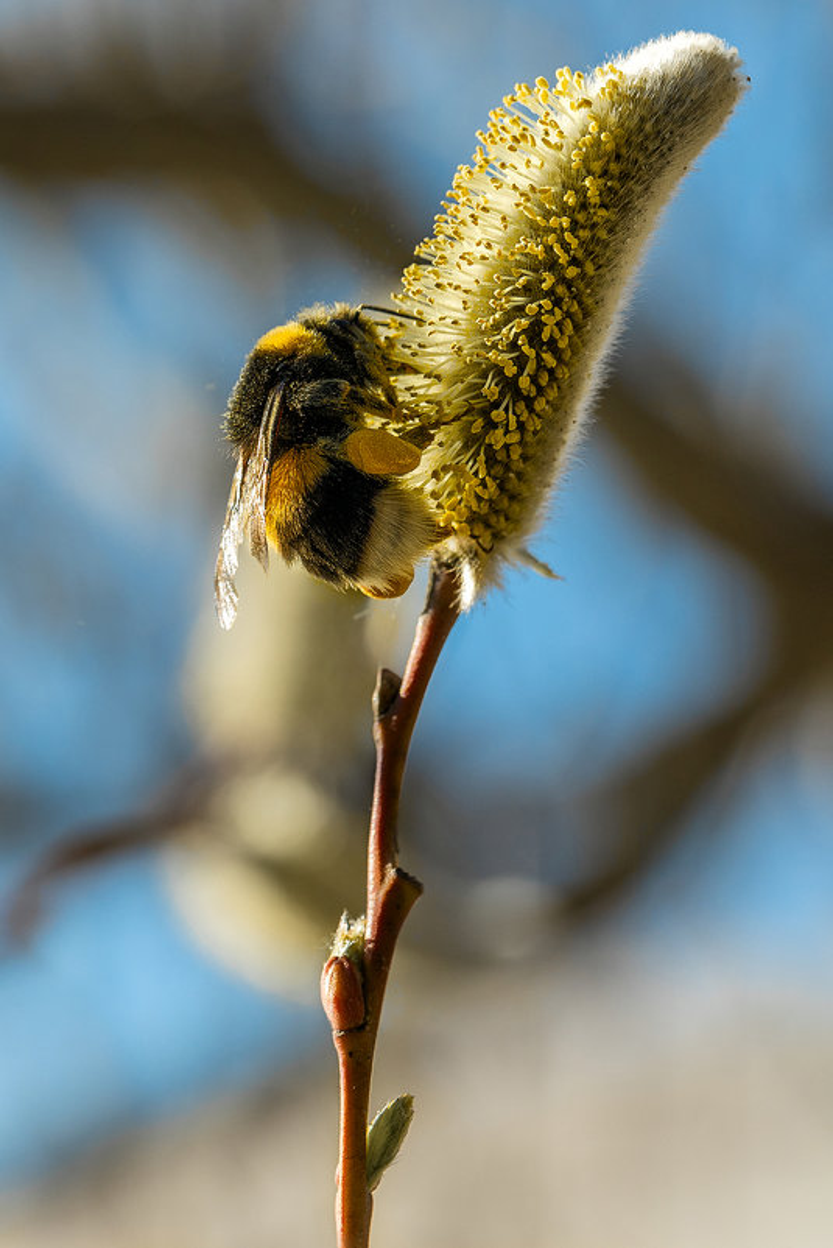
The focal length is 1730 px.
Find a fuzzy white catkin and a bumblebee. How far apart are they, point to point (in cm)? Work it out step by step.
Fuzzy white catkin: at (544, 281), depth ~ 11.1 cm
Bumblebee: at (321, 460), depth ~ 11.1 cm
Gap in the image plane ~ 1.8 cm
Depth gap = 11.1 - 11.1 = 0.0 cm
Total distance = sqrt(gap in the image plane**2 + depth gap**2) = sqrt(1.8**2 + 0.0**2) = 1.8 cm
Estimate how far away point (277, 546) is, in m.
0.11
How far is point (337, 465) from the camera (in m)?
0.11
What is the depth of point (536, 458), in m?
0.11
